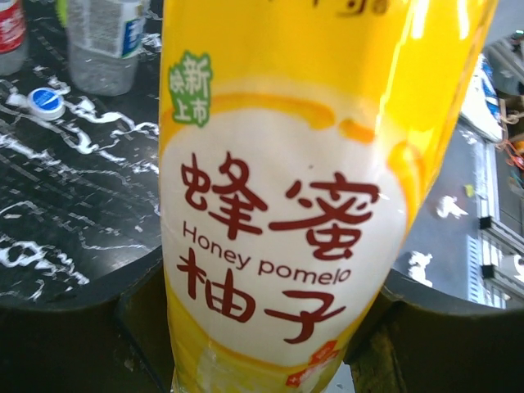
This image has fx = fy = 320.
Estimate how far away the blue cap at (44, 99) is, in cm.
33.0
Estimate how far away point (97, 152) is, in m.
0.354
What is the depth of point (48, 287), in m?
0.299
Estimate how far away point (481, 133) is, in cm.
80.4
